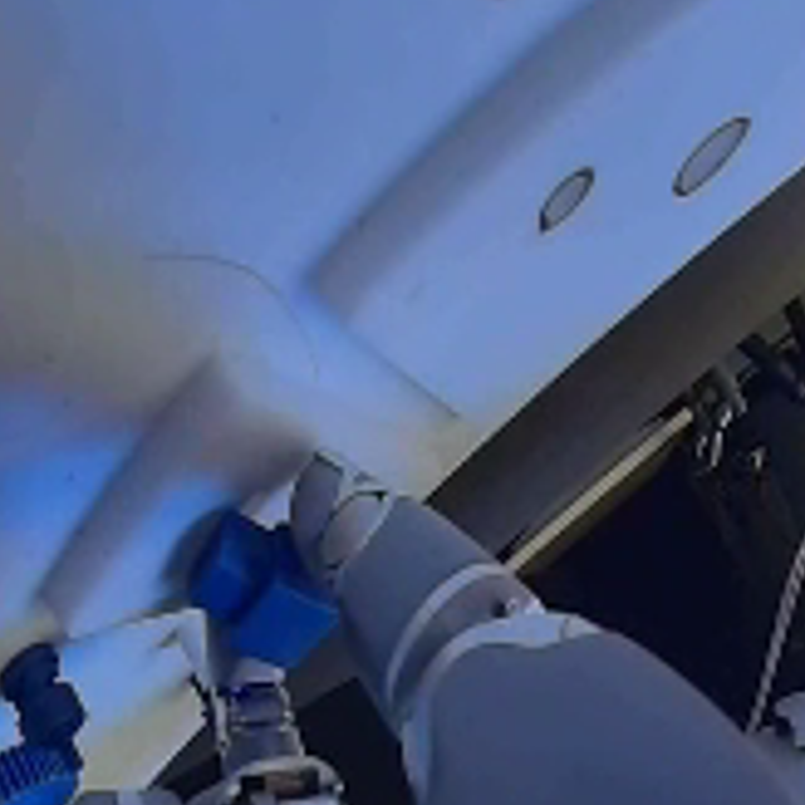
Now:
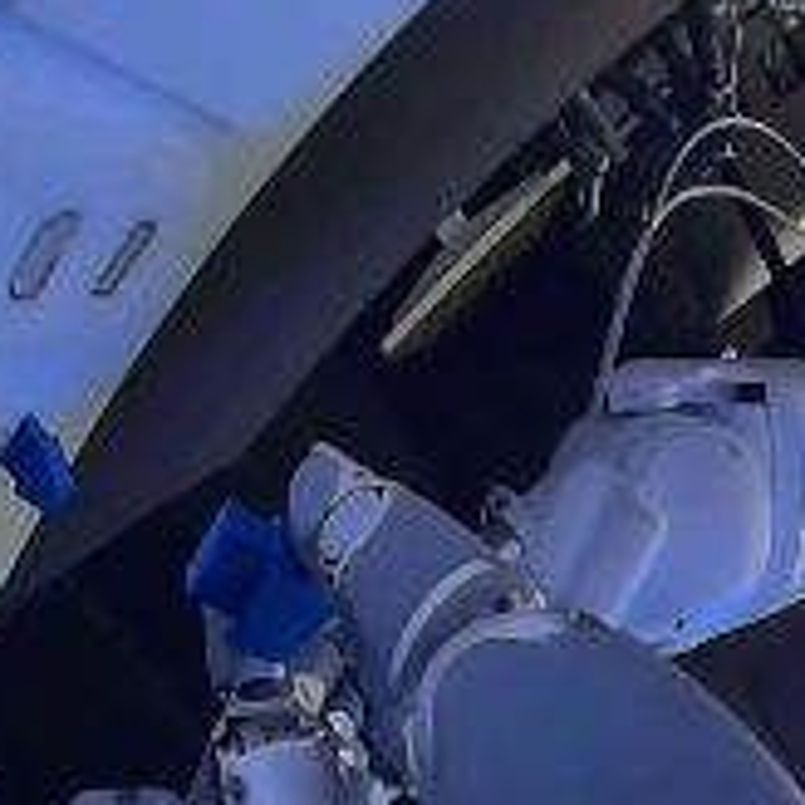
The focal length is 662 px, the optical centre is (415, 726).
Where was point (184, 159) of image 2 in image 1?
[416, 441]
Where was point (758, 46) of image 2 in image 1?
out of view
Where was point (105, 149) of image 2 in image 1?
[363, 434]
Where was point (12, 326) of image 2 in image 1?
hidden
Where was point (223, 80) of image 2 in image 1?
[471, 381]
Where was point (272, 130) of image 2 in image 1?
[489, 416]
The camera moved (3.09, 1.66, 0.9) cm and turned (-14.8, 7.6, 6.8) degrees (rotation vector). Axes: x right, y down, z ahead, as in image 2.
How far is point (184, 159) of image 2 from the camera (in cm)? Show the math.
In image 1: (416, 441)
Lens distortion: too large to triangulate
Estimated depth ≈ 15.0 cm
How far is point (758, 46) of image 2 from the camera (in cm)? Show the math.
In image 1: out of view, so can't triangulate
Estimated depth ≈ 95.0 cm
